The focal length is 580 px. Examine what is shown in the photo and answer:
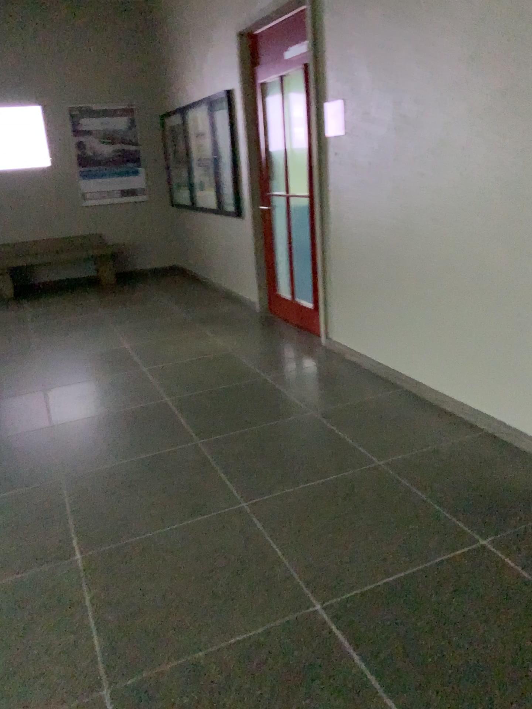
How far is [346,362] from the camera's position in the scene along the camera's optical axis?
4.06m

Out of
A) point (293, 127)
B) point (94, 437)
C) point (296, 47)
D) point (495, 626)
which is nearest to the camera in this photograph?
point (495, 626)

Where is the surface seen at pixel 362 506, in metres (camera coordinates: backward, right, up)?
(-2.43, 0.41, -0.66)

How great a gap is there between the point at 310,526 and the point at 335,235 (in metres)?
2.33

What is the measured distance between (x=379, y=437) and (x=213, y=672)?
1.58m

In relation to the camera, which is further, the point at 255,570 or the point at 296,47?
the point at 296,47

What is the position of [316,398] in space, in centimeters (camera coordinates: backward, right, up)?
(-352, 31, -31)

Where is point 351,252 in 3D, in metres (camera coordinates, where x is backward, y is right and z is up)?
(-3.90, 0.58, 0.63)

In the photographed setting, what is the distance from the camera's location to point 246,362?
423cm

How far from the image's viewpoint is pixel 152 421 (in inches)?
134

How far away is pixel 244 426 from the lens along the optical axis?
3242 mm

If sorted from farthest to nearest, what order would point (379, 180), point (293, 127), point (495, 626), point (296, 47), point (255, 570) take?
point (293, 127)
point (296, 47)
point (379, 180)
point (255, 570)
point (495, 626)

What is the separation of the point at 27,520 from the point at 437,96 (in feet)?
9.01

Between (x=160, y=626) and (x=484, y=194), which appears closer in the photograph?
(x=160, y=626)

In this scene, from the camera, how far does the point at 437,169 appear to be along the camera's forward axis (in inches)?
117

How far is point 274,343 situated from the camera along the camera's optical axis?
4.63 meters

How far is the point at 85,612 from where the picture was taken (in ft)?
6.46

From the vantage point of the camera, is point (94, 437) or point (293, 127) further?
point (293, 127)

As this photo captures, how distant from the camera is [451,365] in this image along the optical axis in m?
3.16

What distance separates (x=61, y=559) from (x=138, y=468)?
2.26 ft

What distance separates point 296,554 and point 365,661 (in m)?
0.53

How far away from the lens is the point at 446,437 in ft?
9.66

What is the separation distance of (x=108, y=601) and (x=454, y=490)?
145 cm
